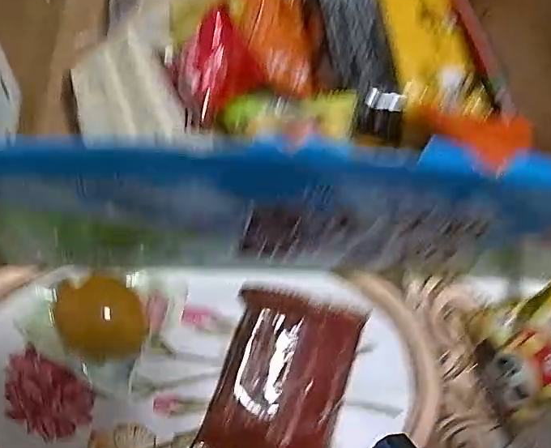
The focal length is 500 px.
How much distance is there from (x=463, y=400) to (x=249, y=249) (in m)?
0.140

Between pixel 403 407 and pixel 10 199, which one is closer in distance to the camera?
pixel 10 199

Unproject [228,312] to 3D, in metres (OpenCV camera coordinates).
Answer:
(-0.021, 0.041, 0.227)

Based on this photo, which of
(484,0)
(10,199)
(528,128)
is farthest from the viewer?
(484,0)

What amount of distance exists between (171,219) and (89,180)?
0.039 meters

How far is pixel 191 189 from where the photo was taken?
16.0 centimetres

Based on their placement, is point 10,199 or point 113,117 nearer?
point 10,199

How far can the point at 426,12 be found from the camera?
0.300 m

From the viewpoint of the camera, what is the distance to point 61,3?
284 mm

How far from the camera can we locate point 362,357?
0.235 metres

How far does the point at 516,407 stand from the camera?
22.9cm

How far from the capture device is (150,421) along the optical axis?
0.664ft

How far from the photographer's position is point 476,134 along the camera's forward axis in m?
0.257

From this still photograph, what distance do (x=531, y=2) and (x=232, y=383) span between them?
32.8 cm

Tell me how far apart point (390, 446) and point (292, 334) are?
0.432ft

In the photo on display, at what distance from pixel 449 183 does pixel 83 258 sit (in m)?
0.151

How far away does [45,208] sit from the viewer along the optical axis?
0.533 ft

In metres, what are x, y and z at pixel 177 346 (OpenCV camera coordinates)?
(-0.043, 0.055, 0.216)

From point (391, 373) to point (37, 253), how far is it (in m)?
0.176

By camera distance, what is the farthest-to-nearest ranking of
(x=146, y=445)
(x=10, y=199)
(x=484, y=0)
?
(x=484, y=0) → (x=146, y=445) → (x=10, y=199)

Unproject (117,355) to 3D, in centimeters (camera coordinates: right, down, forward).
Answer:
(-6.8, 5.7, 20.4)

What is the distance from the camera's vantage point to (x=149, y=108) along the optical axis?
211 mm
